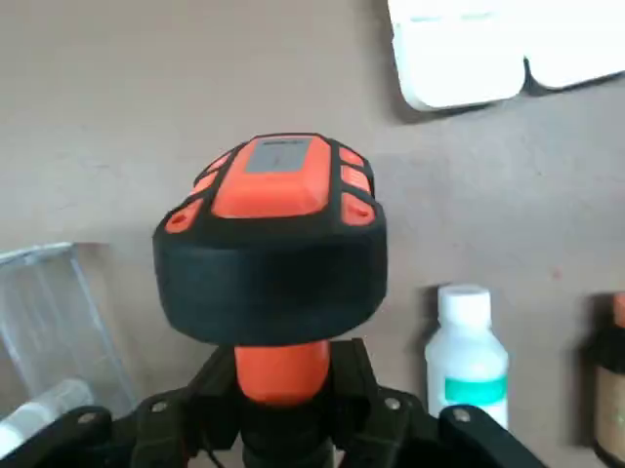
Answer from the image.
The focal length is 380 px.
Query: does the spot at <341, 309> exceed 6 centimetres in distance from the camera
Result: Yes
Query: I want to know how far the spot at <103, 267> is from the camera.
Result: 26.0 centimetres
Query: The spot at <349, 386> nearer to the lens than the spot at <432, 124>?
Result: Yes
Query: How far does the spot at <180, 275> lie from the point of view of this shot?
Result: 8.0 centimetres
